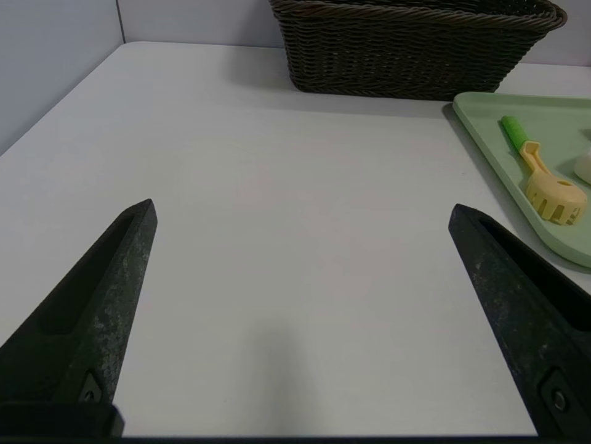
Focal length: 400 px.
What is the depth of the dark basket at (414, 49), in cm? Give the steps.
Actual size ≈ 24.7 cm
Edges: (285, 50), (529, 50)
Apparent size = 529 − 285 = 244 px
Depth = focal length × actual size / apparent size = 400 × 24.7 / 244 = 40.5 cm
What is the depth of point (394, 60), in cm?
41.4
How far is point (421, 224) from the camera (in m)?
0.285
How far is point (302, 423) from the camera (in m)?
0.177
